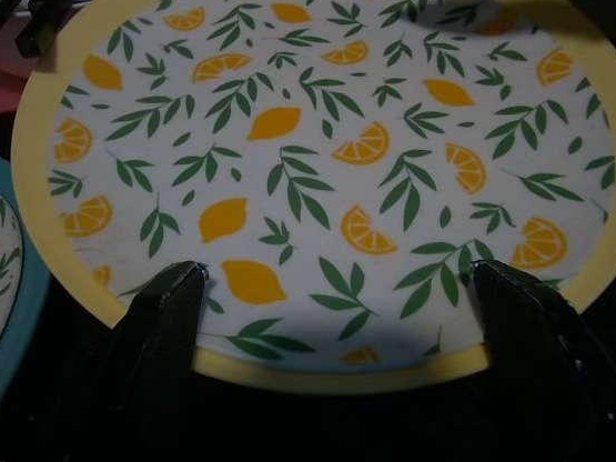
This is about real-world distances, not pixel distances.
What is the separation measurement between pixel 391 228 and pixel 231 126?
64 millimetres

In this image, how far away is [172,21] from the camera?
0.18 meters

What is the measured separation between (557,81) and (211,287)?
12.6 centimetres

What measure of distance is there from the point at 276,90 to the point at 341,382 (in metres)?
0.11

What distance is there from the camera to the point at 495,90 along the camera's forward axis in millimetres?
149

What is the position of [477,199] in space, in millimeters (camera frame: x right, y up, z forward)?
(48, 9, 127)

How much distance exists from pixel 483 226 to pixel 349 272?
1.53 inches

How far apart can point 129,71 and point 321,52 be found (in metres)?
0.07

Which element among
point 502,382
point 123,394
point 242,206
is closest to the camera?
point 123,394

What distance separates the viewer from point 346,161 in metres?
0.14

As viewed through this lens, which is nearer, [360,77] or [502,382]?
[502,382]

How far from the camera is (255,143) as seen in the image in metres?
0.14

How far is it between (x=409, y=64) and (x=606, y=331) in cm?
10.7

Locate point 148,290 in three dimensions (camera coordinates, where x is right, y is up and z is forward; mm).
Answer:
(-32, -12, 91)

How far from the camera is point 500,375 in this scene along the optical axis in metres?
0.10

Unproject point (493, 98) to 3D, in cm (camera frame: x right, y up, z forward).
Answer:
(6.1, 4.4, 14.8)

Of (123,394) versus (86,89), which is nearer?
(123,394)

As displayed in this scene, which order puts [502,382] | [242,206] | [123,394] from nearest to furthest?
[123,394], [502,382], [242,206]

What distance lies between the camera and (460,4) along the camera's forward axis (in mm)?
183

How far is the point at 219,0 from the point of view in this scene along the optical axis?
0.18 metres

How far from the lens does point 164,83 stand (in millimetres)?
160

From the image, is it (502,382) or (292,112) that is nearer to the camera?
(502,382)

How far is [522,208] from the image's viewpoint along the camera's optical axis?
0.406 feet
